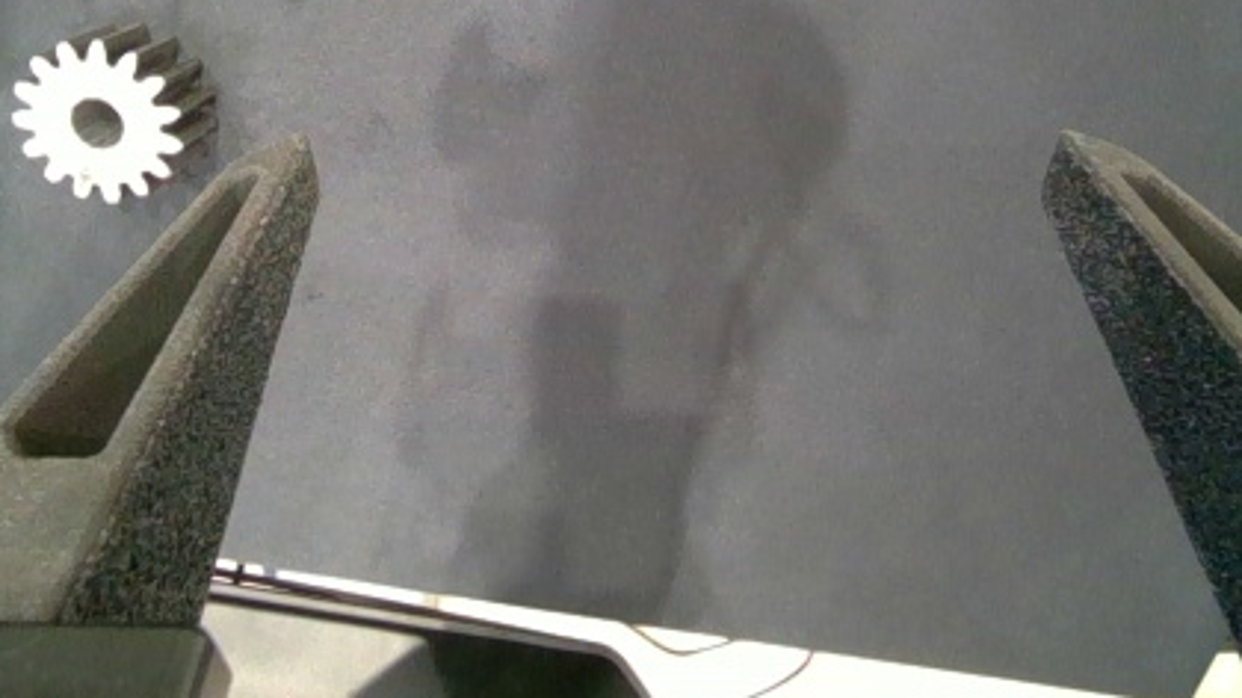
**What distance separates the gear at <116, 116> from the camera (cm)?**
29.8

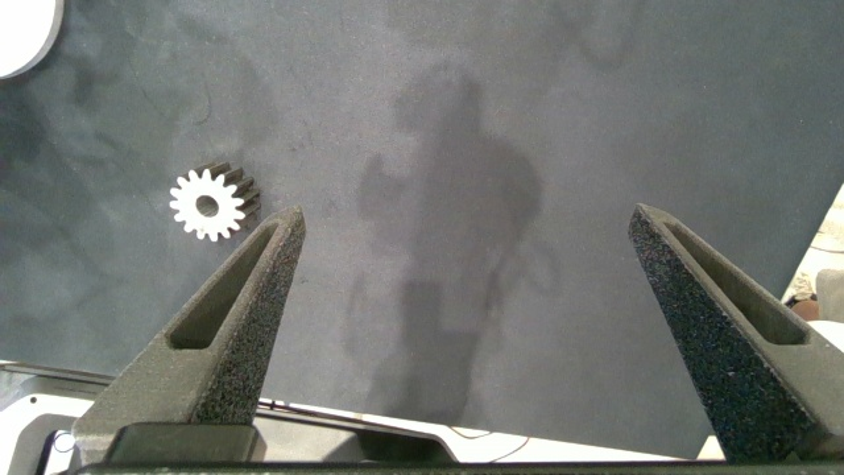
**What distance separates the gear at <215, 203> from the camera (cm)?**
30.0

